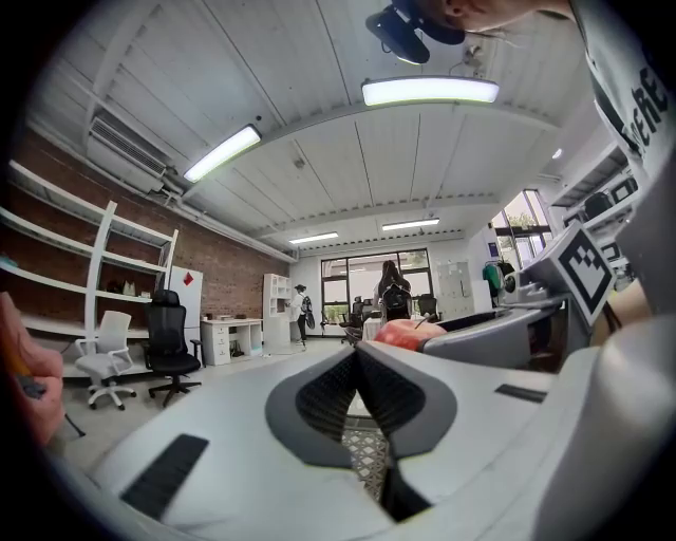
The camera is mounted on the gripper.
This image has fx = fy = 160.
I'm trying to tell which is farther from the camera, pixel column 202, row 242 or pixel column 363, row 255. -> pixel column 363, row 255
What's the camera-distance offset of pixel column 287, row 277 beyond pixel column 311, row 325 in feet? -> 3.1
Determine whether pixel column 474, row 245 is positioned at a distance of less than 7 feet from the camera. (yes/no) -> no
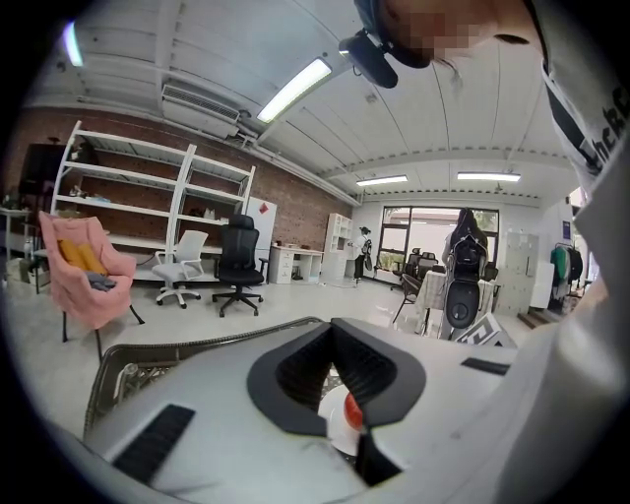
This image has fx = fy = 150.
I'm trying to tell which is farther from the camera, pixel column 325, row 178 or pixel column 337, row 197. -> pixel column 337, row 197
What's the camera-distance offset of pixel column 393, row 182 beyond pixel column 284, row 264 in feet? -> 2.3
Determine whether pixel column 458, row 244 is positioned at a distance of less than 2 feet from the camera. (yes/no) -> no
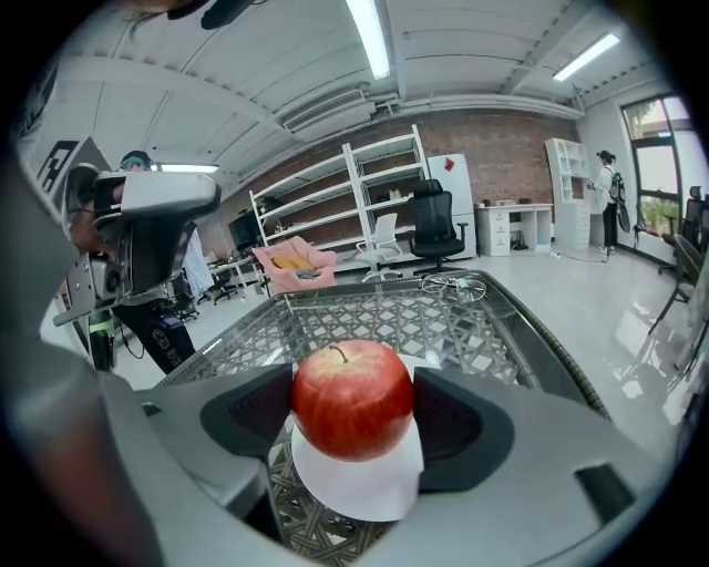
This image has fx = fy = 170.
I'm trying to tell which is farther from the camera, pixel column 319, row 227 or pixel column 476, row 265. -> pixel column 319, row 227
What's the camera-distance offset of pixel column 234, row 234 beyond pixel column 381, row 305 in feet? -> 8.7
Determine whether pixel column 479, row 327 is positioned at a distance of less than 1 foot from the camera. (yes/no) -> yes
